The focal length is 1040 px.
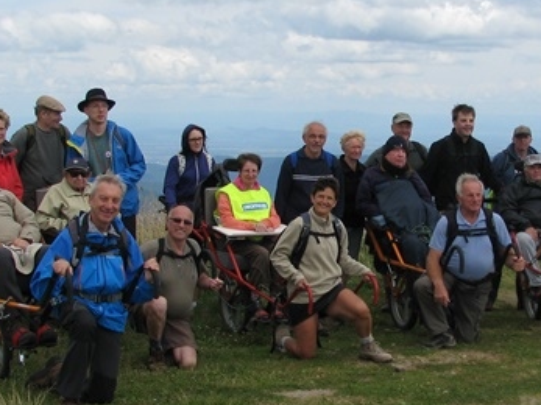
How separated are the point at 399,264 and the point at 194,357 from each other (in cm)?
229

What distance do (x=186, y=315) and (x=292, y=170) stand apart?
2.06 m

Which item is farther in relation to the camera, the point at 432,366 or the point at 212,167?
the point at 212,167

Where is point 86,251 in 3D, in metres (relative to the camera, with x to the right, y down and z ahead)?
(-1.20, 0.32, 6.95)

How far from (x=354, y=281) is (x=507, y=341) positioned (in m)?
3.19

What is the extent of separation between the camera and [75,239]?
6944mm

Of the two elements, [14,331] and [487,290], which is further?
[487,290]

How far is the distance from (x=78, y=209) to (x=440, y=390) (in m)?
3.16

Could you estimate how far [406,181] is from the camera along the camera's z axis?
9.82 m

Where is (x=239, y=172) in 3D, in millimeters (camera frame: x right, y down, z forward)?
(-292, -287, 9905)

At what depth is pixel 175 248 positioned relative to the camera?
848 cm

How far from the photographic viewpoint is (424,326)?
9664 mm

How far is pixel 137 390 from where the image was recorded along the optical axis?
748 cm

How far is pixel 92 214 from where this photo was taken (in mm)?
7007

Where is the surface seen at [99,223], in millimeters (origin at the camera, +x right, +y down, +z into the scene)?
(-1126, 138, 7001)

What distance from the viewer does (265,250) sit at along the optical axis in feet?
31.6

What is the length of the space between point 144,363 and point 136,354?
0.98 feet

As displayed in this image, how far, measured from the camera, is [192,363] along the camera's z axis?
27.0 ft

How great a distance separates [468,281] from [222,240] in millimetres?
2324

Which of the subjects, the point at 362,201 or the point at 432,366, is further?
the point at 362,201

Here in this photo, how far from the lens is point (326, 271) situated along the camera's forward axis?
866 centimetres
